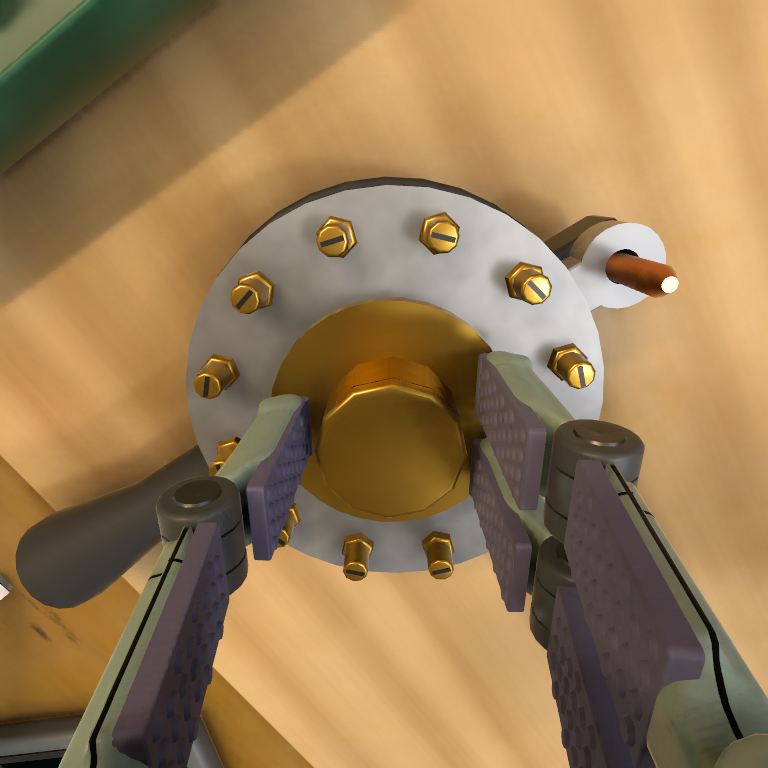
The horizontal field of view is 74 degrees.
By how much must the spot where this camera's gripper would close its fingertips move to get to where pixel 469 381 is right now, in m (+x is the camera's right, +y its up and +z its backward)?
(0.023, 0.019, -0.016)

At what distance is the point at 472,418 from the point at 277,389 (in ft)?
0.190

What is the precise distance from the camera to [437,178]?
19.0cm

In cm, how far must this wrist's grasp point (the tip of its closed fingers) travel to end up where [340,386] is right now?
2.5

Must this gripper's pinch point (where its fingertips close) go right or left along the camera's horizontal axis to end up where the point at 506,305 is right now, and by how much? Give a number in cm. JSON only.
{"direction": "right", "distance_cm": 3.4}

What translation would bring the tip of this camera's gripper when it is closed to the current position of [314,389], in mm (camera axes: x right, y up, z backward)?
(-22, 17, -18)

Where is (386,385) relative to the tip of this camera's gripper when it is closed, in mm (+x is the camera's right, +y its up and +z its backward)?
(-1, 18, 5)

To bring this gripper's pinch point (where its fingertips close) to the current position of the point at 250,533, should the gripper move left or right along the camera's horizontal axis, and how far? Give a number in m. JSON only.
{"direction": "left", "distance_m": 0.031}

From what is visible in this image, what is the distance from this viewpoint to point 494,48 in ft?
0.574

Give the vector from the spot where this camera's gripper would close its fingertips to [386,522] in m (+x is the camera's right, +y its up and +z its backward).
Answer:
(-0.001, -0.030, -0.045)

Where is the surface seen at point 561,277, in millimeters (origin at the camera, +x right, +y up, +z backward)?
(50, 30, -143)

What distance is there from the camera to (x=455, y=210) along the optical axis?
137 mm

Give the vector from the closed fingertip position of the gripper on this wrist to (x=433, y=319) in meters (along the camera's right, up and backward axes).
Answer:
(0.012, 0.036, -0.010)

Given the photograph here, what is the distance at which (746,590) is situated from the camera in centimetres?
25.7

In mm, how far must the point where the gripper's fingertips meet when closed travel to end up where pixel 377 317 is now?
38

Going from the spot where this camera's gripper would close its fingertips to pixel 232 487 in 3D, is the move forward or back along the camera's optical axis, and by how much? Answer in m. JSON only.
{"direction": "back", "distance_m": 0.032}

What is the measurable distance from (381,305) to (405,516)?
69 mm

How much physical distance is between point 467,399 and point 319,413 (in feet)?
0.143

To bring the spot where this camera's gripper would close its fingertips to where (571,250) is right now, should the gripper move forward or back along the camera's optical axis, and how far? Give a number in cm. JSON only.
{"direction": "forward", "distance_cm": 3.0}

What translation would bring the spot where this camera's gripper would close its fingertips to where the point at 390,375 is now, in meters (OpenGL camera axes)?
(0.000, 0.020, 0.000)
